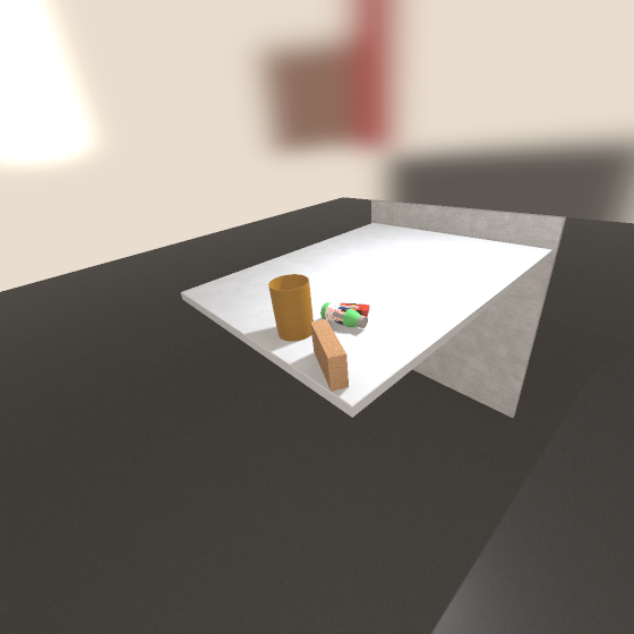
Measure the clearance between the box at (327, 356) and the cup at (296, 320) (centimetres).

6.1

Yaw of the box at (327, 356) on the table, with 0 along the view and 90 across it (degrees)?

11

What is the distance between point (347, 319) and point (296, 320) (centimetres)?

12.8

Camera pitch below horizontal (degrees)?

29

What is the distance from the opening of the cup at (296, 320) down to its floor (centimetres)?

13.3

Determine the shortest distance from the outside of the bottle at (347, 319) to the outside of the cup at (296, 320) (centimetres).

2.9

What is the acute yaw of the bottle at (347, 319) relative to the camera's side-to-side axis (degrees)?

40

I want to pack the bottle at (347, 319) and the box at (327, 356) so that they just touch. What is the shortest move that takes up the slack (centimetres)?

8.8

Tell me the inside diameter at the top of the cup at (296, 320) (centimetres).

9.2

